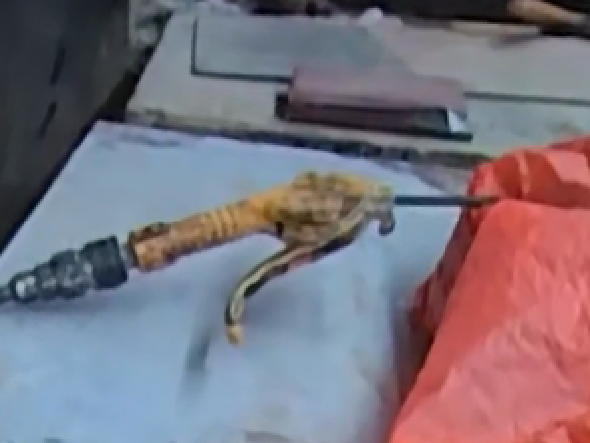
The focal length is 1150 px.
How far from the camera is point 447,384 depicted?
0.460 metres

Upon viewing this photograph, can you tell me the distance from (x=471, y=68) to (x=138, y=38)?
38.6cm

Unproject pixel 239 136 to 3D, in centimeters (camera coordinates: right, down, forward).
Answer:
(-4.1, -6.3, 84.4)

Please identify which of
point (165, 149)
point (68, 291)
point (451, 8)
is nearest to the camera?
point (68, 291)

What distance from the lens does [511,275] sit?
0.510 m

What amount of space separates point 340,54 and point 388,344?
475 mm

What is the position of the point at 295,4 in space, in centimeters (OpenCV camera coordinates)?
(-0.1, -22.6, 119.6)

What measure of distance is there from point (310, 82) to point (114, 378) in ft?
1.343

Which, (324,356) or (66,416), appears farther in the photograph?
(324,356)

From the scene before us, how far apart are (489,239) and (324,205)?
0.084 metres

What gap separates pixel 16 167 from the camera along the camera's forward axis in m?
1.229

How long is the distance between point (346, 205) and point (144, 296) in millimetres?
118

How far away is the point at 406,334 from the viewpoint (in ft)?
1.982

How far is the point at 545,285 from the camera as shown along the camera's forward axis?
1.642ft

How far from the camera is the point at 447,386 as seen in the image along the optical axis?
46.0 centimetres

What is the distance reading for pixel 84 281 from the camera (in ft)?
1.861

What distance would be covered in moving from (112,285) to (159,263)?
0.028 meters

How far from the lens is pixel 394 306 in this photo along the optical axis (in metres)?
0.643

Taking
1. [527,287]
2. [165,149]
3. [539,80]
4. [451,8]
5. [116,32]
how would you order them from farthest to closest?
[451,8] > [116,32] > [539,80] > [165,149] > [527,287]

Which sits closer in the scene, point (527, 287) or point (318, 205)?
point (527, 287)

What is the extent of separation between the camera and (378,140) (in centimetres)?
86.0

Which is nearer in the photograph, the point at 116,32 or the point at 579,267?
the point at 579,267

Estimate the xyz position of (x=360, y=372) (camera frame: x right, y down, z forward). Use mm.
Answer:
(30, 72, 562)
